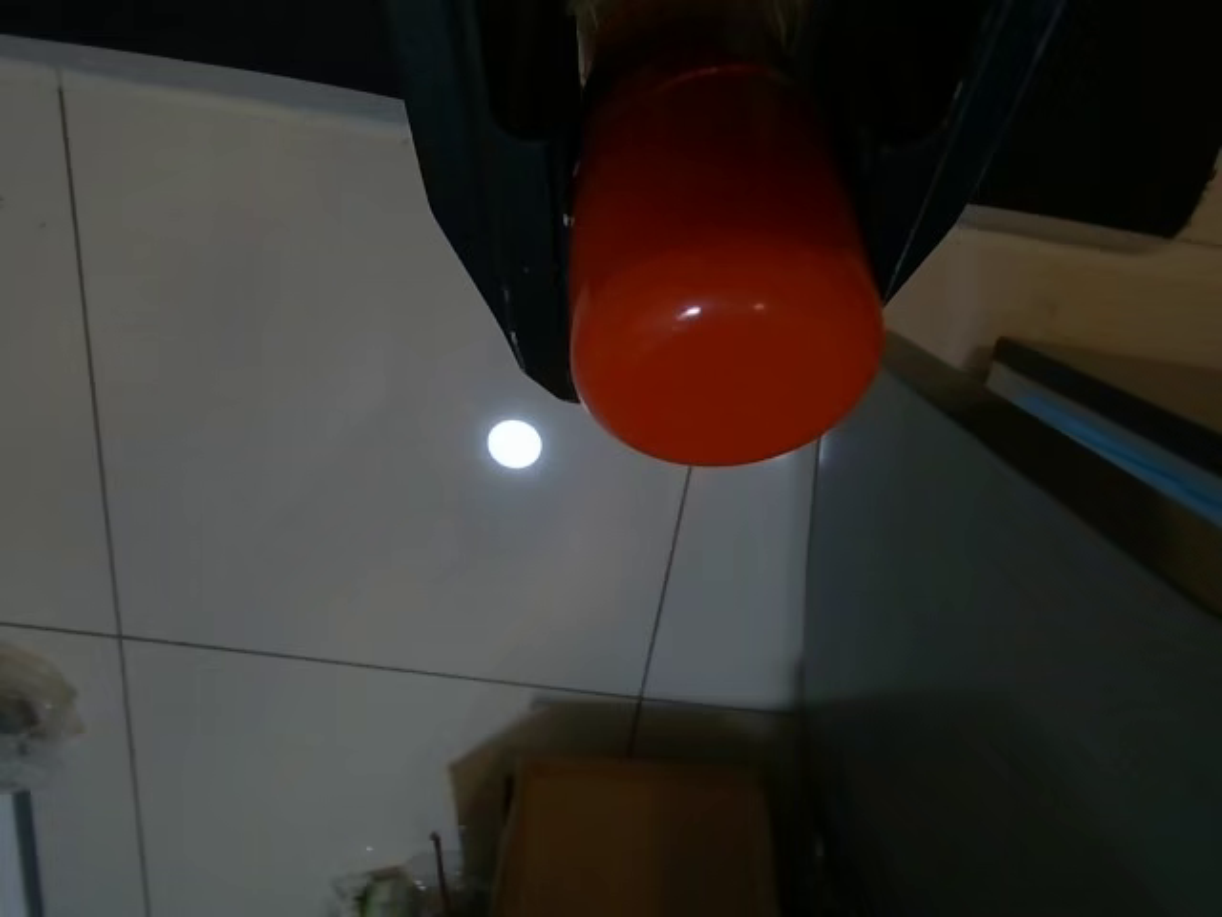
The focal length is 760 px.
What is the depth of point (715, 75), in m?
0.07
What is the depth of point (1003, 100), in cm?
6.3
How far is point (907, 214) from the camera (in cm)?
7.2
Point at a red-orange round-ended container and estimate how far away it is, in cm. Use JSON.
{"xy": [726, 266], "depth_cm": 6.0}
